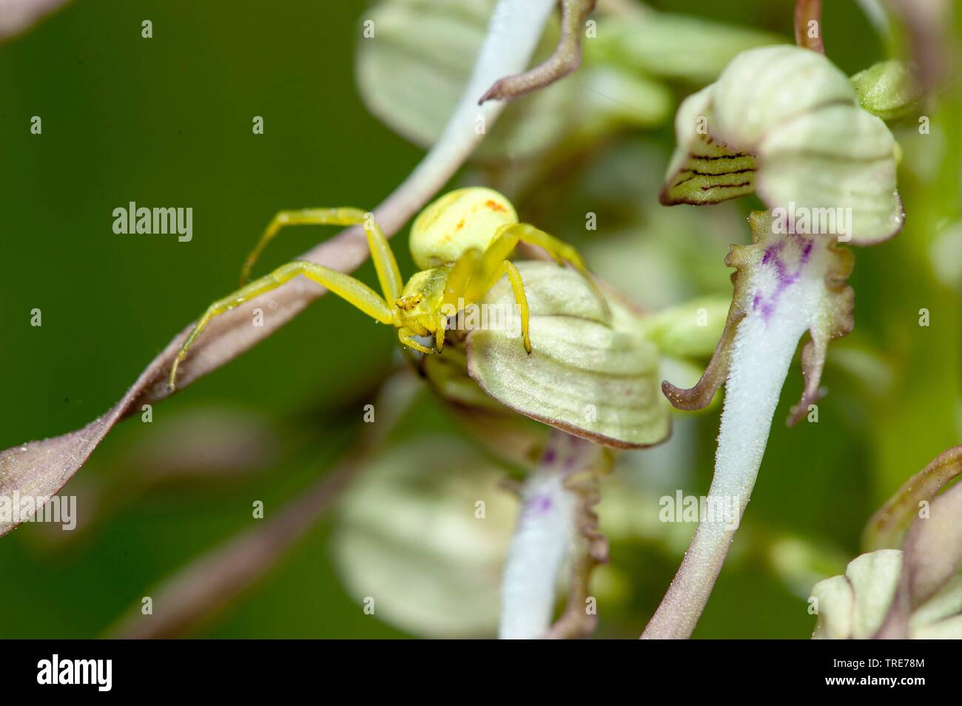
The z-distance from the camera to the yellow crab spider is 91 mm.
